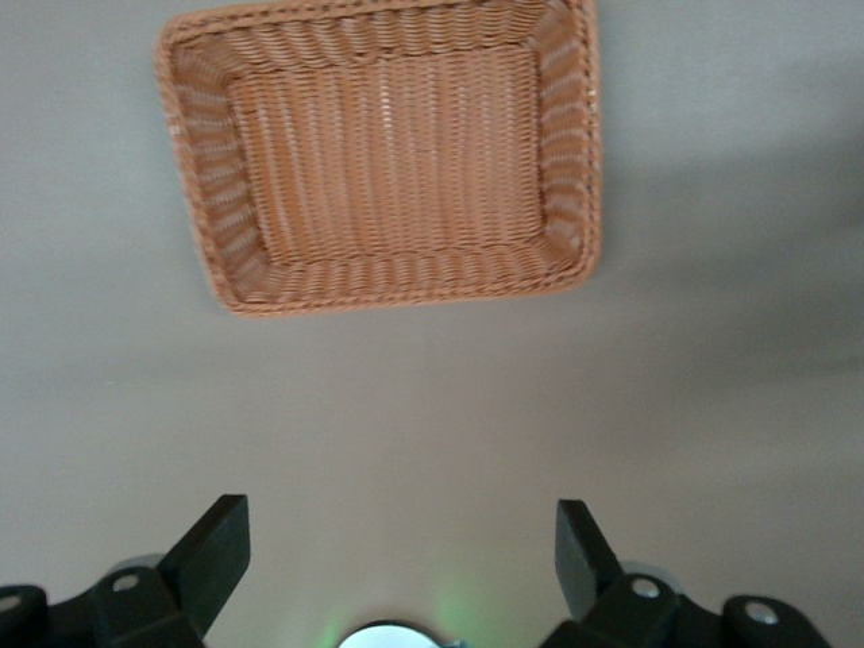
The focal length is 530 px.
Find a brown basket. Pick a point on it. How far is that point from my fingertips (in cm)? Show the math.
Where the fingertips would meet: pixel (403, 527), depth ≈ 16.4 cm
Brown basket: pixel (380, 151), depth ≈ 47.8 cm
Forward = object depth - fingertip depth = 47.8 - 16.4 = 31.4 cm
Right of the fingertips ≈ -4.1 cm
Down from the fingertips ≈ -22.5 cm
Distance = √(forward² + right² + down²) = √(31.4² + (-4.1)² + (-22.5)²) = 38.8 cm
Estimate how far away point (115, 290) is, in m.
0.527
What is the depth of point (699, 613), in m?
0.105
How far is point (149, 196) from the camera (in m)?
0.496
